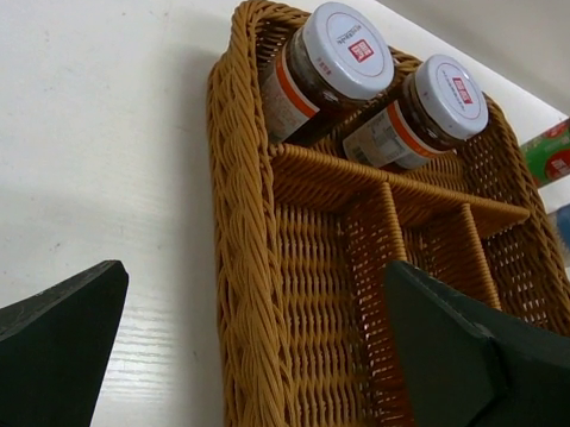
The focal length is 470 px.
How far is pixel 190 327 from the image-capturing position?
0.837ft

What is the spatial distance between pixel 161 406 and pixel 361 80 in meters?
0.20

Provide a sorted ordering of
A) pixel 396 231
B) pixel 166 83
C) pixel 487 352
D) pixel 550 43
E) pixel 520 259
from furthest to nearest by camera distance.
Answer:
pixel 550 43
pixel 520 259
pixel 166 83
pixel 396 231
pixel 487 352

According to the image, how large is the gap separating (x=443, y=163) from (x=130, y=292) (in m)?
0.32

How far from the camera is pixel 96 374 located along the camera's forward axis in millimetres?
124

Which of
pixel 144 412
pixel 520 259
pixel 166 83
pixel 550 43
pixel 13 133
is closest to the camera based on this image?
pixel 144 412

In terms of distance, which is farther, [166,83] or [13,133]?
[166,83]

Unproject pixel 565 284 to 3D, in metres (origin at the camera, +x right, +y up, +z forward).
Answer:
(0.225, -0.057, 0.377)

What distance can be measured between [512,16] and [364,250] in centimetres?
47.7

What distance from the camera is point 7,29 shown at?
0.27 meters

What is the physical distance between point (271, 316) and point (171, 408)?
2.93 inches

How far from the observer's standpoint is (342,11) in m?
0.28

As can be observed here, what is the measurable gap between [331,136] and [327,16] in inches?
4.89

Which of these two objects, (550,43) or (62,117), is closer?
(62,117)

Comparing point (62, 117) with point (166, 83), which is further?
point (166, 83)

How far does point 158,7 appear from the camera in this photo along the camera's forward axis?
1.128ft

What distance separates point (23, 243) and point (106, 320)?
124 millimetres

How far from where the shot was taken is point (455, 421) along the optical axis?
94 mm

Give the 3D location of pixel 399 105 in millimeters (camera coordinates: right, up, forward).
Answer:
(78, 74, 321)

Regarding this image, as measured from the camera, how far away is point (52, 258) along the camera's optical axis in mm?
230

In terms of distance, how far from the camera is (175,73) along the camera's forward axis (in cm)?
32.6

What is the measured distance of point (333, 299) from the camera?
0.31m

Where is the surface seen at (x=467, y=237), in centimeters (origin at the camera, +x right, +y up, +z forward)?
(13.4, -1.8, 34.5)
